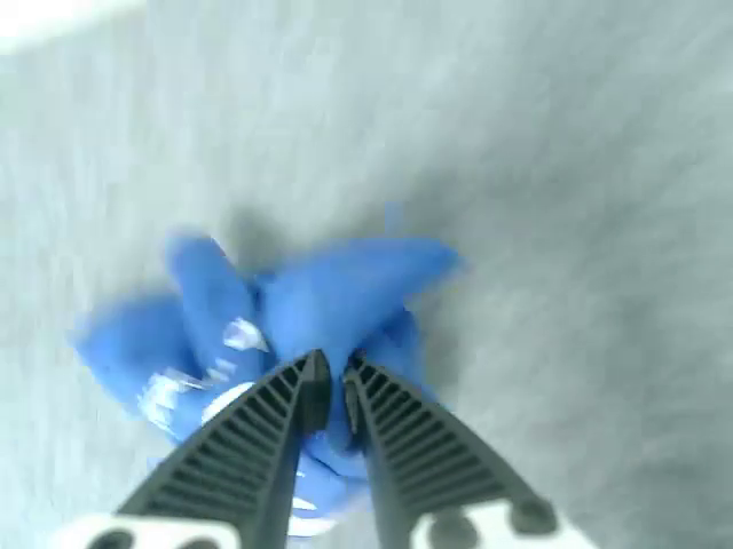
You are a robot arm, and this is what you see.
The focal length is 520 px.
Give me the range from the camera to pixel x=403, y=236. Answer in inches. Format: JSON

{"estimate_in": 12.1}

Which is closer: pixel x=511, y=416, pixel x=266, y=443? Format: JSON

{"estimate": "pixel x=266, y=443"}

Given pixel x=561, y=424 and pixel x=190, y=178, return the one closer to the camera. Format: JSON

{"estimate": "pixel x=561, y=424"}

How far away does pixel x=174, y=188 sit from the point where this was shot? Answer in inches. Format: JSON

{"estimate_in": 13.7}

